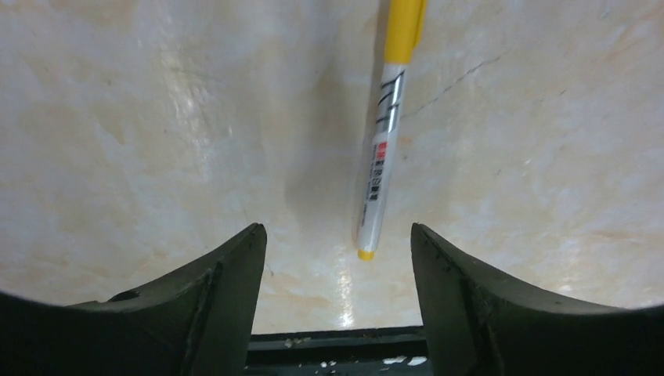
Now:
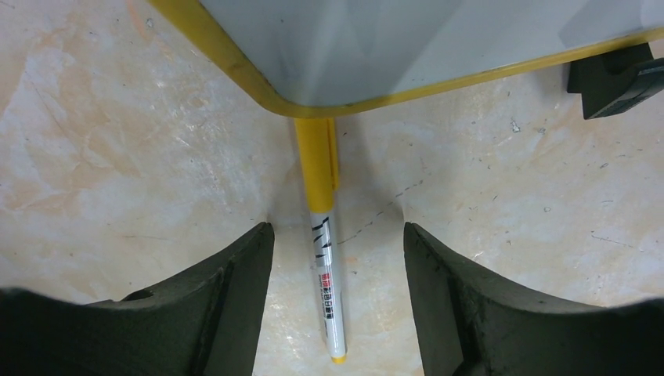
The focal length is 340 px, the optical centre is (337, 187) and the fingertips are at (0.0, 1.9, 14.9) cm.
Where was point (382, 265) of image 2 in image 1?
[435, 152]
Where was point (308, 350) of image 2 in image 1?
[334, 246]
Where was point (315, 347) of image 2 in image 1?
[342, 243]
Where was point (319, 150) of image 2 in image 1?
out of view
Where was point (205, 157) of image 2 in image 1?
out of view
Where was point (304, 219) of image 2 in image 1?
[373, 79]
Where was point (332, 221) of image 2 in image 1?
[404, 83]
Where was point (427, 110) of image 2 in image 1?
out of view
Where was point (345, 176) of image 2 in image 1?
[426, 35]
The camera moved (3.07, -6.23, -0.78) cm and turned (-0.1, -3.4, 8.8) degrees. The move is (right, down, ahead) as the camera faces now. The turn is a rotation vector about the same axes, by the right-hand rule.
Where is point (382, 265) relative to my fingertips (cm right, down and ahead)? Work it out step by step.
Match in image 1: (435, 152)
Lens distortion: small
Corrected for the turn = (435, 152) rotated by (0.1, 3.4, -8.8) degrees = (450, 134)
Parallax in y = 134 - 265 = -131 px
Pixels from centre = 134 - 187 = -53 px
Depth = (focal length × move down - pixels from centre × move ahead) / parallax = (340 × (-6.23) - (-53) × (-0.78)) / (-131) = (-2118.2 - 41.34) / (-131) = -2159.54 / (-131) = 16.5 cm
Right of the camera = (x - centre x) × depth / focal length = (382 - 337) × 16.5 / 340 = 2.2 cm
Down from the camera = (y - centre y) × depth / focal length = (265 - 187) × 16.5 / 340 = 3.8 cm
Offset = (right, down, depth) - fingertips = (2.2, 3.8, 16.5) - (0.0, 1.9, 14.9) = (2.2, 1.9, 1.6) cm
Between the fingers? no
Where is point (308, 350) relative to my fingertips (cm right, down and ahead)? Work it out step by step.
Match in image 1: (334, 246)
Lens distortion: small
Corrected for the turn = (334, 246) rotated by (0.1, 3.4, -8.8) degrees = (363, 244)
Parallax in y = 244 - 350 = -106 px
Pixels from centre = 244 - 187 = 57 px
Depth = (focal length × move down - pixels from centre × move ahead) / parallax = (340 × (-6.23) - 57 × (-0.78)) / (-106) = (-2118.2 - (-44.46)) / (-106) = -2073.74 / (-106) = 19.6 cm
Right of the camera = (x - centre x) × depth / focal length = (308 - 337) × 19.6 / 340 = -1.7 cm
Down from the camera = (y - centre y) × depth / focal length = (350 - 187) × 19.6 / 340 = 9.4 cm
Offset = (right, down, depth) - fingertips = (-1.7, 9.4, 19.6) - (0.0, 1.9, 14.9) = (-1.7, 7.5, 4.7) cm
Between the fingers? no
